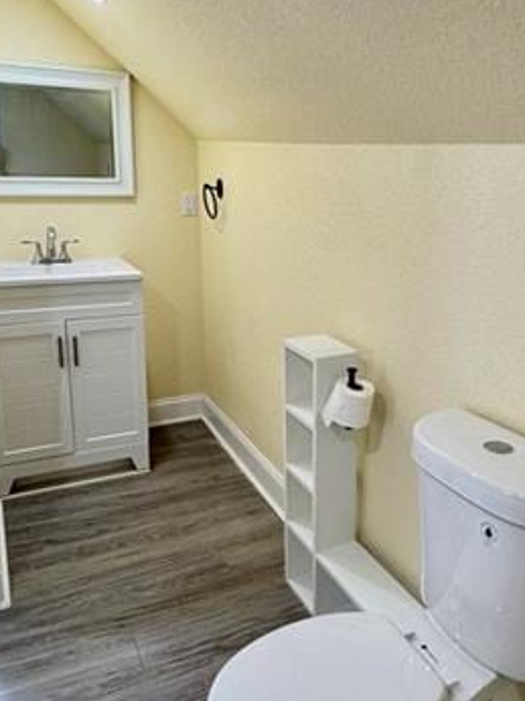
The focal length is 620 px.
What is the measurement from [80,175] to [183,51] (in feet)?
3.46

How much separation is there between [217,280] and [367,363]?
1393 millimetres

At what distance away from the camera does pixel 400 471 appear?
1705 millimetres

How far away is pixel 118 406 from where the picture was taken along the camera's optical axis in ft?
9.18

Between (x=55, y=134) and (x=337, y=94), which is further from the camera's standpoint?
(x=55, y=134)

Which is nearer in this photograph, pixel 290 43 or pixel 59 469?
pixel 290 43

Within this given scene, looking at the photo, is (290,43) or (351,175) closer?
(290,43)

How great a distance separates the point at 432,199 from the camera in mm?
1418

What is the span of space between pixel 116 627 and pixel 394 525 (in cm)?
90

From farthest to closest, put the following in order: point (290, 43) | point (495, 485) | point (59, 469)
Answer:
point (59, 469) > point (290, 43) > point (495, 485)

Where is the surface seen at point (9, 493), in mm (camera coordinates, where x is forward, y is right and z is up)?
(2740, -1010, -568)

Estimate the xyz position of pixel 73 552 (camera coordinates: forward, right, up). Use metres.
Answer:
(2.35, -0.64, -0.70)

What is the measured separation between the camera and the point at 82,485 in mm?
2792

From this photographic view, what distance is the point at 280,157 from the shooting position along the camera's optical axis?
2161 millimetres

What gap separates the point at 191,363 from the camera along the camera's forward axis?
337 cm

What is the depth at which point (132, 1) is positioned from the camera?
1.95 metres

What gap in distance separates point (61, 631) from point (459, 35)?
1.91 metres

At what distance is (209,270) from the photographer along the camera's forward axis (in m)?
3.13

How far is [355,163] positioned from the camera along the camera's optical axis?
1694 mm

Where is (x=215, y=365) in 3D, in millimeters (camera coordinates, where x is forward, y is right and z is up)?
(3226, -211, -60)

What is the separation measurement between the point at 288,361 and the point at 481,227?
82cm

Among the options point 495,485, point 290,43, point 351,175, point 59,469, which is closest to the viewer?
point 495,485

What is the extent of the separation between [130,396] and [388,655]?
1.80m
